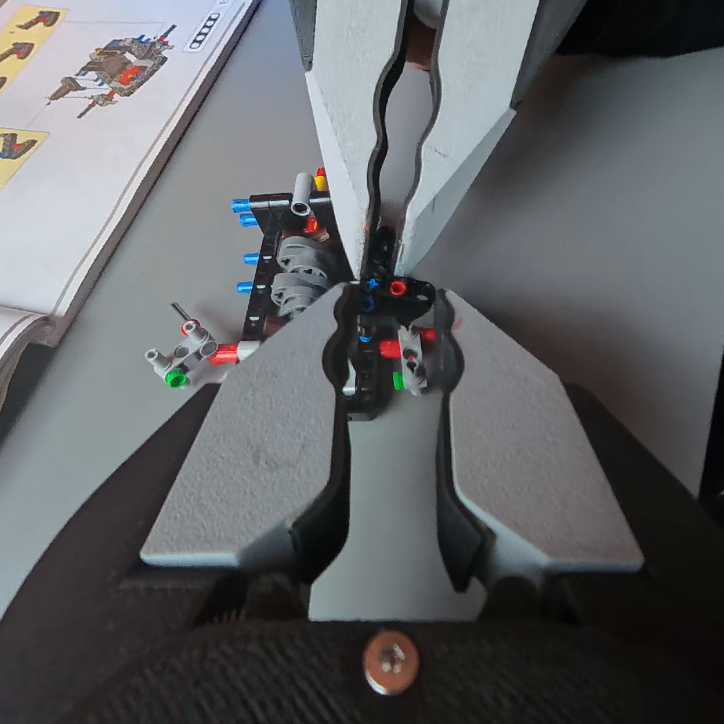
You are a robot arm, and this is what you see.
From the camera, how far is point (435, 576)? (Unit: cm)

~15.2 centimeters

Camera-to-point (498, 352) range? (Unit: cm)

~10.1 centimeters

In this picture, how far from the camera is point (26, 87)? (Unit: cm)

~30.5 centimeters

Which is further off, point (267, 315) or point (83, 228)?

Point (83, 228)

Point (201, 453) — depth? (Unit: cm)

~8.2 centimeters

please estimate depth for point (122, 72)
(Unit: cm)

~29.5 centimeters

